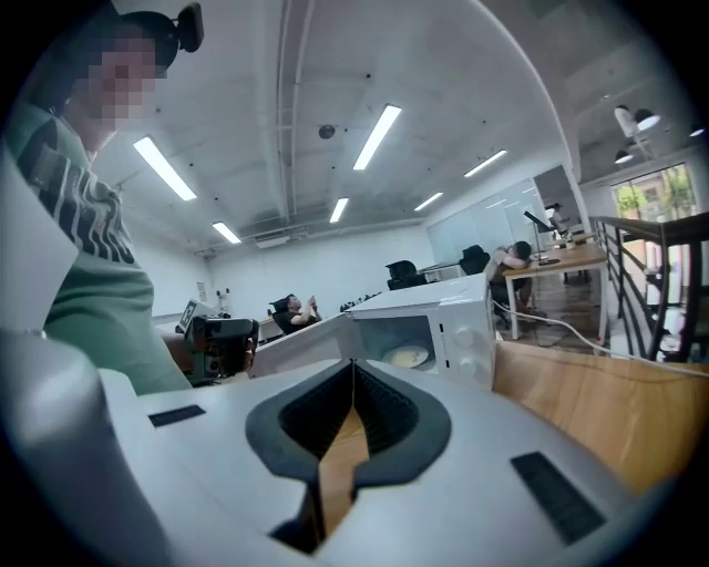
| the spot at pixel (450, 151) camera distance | 3.5 meters. |
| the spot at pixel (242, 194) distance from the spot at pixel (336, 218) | 2.3 meters. |
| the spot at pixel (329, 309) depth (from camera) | 5.2 meters. |
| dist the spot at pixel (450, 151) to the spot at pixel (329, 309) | 5.8 meters. |
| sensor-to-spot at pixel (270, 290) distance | 4.8 meters. |
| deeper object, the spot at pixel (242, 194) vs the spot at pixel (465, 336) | The spot at pixel (242, 194). |
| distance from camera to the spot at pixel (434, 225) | 6.0 meters. |
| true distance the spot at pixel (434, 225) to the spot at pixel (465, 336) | 6.8 meters. |
